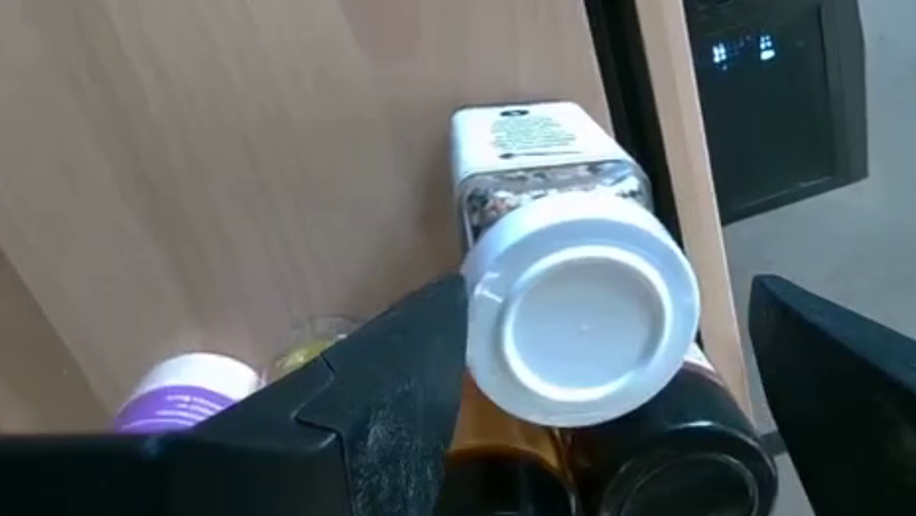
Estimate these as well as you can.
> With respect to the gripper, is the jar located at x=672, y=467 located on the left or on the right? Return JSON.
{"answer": "right"}
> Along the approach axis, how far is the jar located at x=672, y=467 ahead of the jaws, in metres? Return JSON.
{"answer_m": 0.007}
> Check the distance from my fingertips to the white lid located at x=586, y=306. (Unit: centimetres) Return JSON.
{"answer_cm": 0.5}
